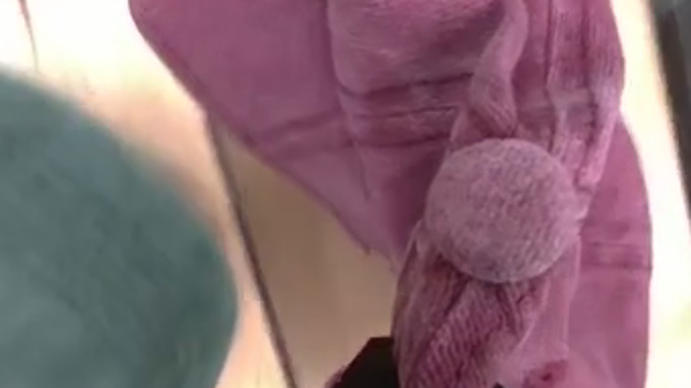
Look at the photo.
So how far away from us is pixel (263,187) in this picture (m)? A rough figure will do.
Roughly 0.24 m.
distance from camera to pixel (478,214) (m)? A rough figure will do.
0.08 m, roughly.
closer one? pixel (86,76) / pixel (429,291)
Pixel (429,291) is closest.
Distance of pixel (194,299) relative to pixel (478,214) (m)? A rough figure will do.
It's about 0.14 m.
